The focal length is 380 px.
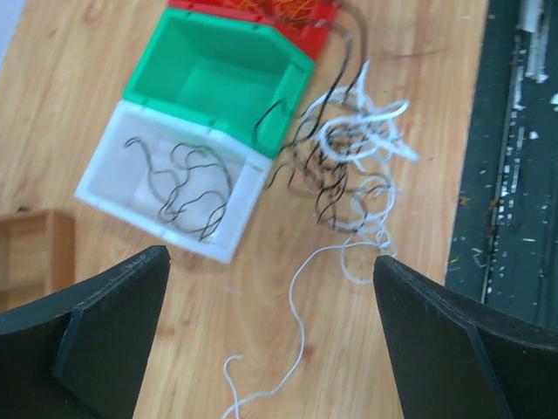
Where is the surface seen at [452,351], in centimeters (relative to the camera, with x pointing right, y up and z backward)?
(3.8, -3.1, -8.3)

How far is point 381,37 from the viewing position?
44.0cm

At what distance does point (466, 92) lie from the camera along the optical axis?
40.1 centimetres

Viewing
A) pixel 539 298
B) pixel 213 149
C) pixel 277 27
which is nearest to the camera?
pixel 539 298

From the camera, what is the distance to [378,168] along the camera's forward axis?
1.333 feet

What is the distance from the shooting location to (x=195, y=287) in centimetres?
42.9

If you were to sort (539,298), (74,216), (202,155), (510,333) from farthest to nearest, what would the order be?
(74,216), (202,155), (539,298), (510,333)

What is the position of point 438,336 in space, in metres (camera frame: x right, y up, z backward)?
(0.038, -0.030, -0.090)

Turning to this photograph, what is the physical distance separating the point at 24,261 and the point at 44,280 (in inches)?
1.64

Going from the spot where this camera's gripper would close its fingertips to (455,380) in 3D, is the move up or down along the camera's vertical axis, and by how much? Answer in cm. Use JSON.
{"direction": "down", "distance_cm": 1.7}

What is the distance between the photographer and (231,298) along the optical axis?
415 millimetres

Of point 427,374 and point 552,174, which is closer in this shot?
point 427,374

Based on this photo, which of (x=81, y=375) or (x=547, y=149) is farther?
(x=547, y=149)

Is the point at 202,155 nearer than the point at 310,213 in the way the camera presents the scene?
No

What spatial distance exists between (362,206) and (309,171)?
7.1 centimetres

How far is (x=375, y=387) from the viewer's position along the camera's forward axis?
0.359 metres

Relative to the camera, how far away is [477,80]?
404 millimetres

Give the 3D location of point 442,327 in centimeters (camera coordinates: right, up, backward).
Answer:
(3.8, -2.8, -8.8)

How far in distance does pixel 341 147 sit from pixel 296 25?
0.152 m

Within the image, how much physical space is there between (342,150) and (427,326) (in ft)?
1.118

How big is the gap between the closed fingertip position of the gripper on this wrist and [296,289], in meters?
0.260

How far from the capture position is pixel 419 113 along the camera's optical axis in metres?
0.409

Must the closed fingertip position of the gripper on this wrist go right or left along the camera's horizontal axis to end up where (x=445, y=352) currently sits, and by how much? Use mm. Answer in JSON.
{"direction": "right", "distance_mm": 42}

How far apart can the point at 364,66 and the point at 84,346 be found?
42.9cm

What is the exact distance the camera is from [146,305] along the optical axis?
12.4 centimetres

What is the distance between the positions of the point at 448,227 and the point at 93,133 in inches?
18.43

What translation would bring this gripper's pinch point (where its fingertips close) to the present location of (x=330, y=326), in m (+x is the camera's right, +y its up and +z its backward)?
(0.056, -0.099, -0.233)
